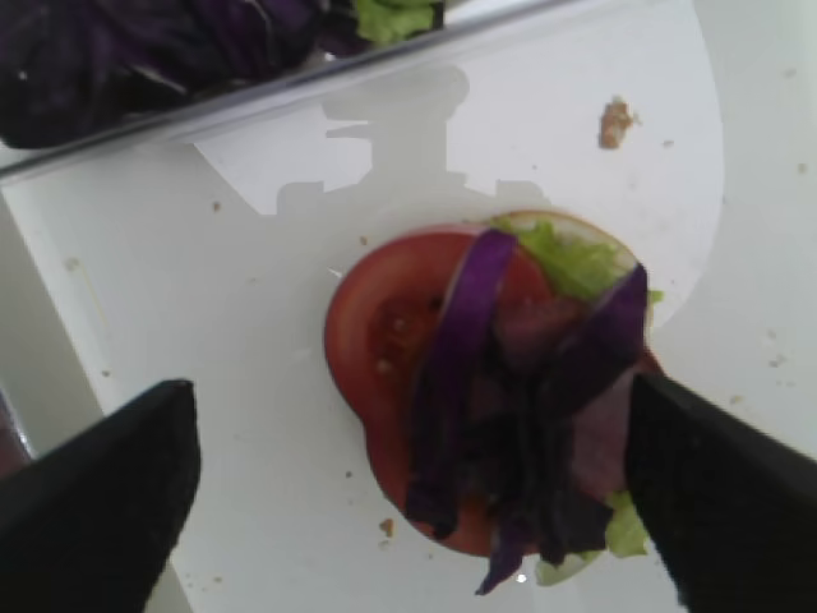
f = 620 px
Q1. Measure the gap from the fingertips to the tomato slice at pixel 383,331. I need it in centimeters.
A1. 4.2

